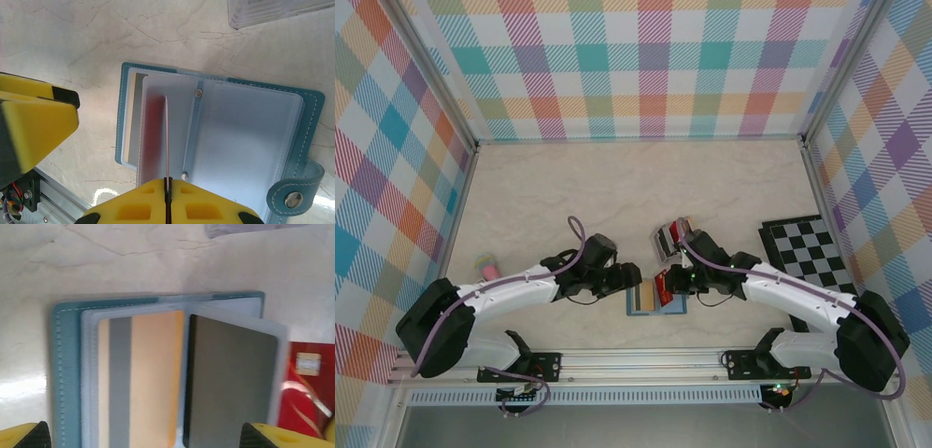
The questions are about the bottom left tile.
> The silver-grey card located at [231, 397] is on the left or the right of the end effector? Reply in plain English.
Relative to my fingers, the silver-grey card located at [231, 397] is on my right.
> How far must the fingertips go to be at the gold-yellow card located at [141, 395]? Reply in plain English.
Right now, the gold-yellow card located at [141, 395] is 60 millimeters from the gripper tips.
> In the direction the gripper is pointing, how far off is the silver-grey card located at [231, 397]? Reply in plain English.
Moving straight along its axis, the tool tip reaches the level of the silver-grey card located at [231, 397] after 46 millimeters.
